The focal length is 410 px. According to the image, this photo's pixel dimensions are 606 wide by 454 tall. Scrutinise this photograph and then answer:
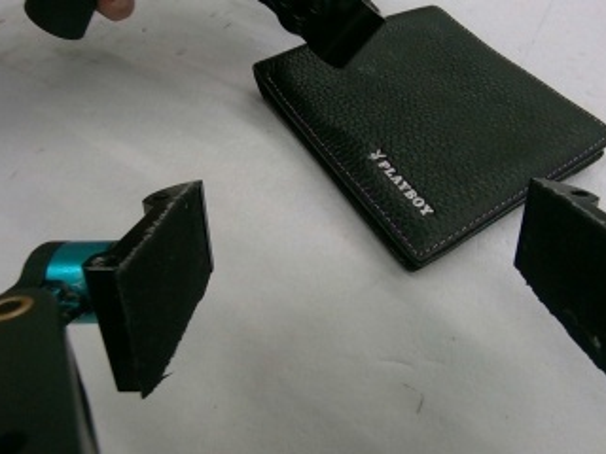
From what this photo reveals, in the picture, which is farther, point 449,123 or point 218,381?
point 449,123

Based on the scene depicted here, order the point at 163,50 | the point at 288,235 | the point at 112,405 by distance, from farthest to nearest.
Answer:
the point at 163,50 → the point at 288,235 → the point at 112,405

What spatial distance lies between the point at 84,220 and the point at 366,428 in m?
0.119

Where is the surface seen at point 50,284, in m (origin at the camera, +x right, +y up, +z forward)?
(-0.047, -0.011, 0.080)

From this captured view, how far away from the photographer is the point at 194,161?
0.549 ft

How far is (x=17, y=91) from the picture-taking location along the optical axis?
0.653ft

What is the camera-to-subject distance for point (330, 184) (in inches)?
6.17

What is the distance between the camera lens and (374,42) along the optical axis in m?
0.177

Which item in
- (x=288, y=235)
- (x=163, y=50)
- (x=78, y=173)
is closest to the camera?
(x=288, y=235)

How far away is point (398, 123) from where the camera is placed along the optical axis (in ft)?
0.499

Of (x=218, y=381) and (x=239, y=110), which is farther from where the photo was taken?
(x=239, y=110)

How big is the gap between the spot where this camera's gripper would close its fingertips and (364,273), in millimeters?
24

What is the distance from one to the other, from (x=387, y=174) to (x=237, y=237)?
5.6 centimetres

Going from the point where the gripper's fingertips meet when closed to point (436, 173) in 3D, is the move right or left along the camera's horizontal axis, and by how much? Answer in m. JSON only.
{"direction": "right", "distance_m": 0.029}

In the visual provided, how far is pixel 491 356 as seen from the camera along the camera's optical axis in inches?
4.56

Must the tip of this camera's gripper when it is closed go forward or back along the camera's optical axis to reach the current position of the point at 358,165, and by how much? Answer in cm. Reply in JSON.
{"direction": "forward", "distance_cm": 3.2}

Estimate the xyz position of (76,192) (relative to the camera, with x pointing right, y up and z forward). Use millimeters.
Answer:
(-85, 13, 161)

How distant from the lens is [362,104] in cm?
15.9

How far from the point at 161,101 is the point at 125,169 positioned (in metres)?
0.042

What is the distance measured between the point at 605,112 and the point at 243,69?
16.6 centimetres

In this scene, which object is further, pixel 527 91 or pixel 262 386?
pixel 527 91

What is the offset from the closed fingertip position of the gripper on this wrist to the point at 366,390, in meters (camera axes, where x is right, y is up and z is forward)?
(0.001, -0.039, 0.001)

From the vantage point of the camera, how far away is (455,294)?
5.02 inches

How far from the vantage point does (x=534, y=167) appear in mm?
136

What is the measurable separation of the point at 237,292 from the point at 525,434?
0.297 ft

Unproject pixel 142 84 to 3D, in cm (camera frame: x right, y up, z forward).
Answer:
(-7.5, 6.7, 19.8)

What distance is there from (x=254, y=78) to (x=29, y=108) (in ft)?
0.335
